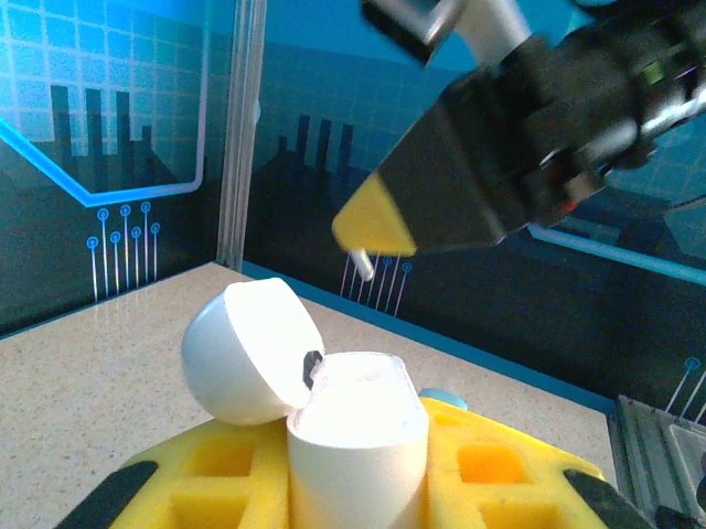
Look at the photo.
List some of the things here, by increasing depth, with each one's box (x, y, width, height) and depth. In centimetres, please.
- light blue object: [419, 388, 49, 23], 52.0 cm
- light blue object: [528, 225, 178, 60], 56.9 cm

